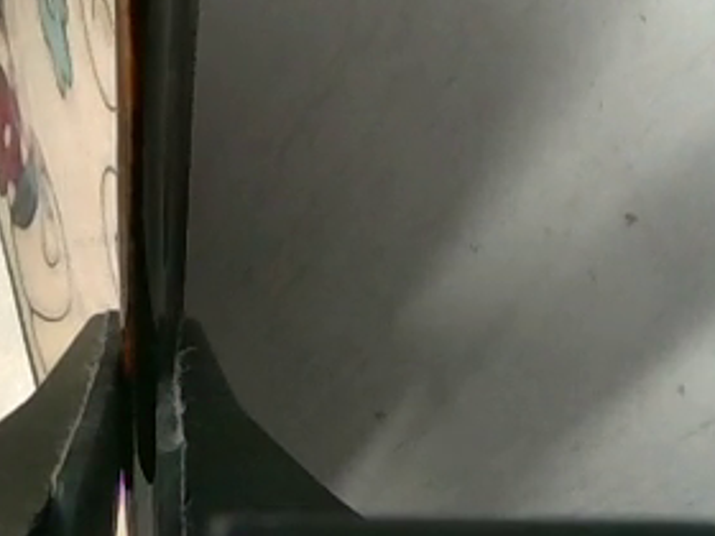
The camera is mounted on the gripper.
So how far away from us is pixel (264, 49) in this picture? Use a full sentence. In this image, the depth of pixel (264, 49) is roughly 22.8 cm.
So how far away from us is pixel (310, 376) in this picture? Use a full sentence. In this image, the depth of pixel (310, 376) is roughly 21.2 cm.
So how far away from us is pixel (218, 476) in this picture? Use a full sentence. In this image, the depth of pixel (218, 476) is roughly 8.8 cm.
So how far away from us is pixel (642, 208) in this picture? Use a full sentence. In this image, the depth of pixel (642, 208) is roughly 16.3 cm.
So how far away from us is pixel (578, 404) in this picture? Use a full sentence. In this image, the depth of pixel (578, 404) is roughly 17.0 cm.
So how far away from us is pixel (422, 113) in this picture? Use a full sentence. In this image, the depth of pixel (422, 113) is roughly 19.5 cm.
